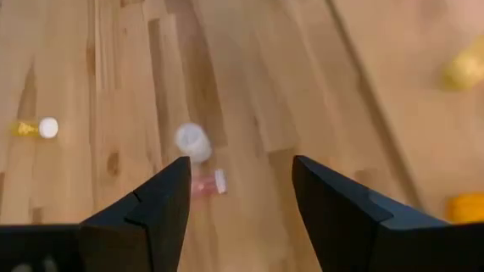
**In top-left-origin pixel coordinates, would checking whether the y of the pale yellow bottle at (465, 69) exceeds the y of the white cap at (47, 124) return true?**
no

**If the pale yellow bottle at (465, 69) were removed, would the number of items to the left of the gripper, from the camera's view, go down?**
no

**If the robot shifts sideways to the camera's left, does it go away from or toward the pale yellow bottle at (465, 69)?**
away from

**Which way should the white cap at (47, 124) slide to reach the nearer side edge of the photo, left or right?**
left

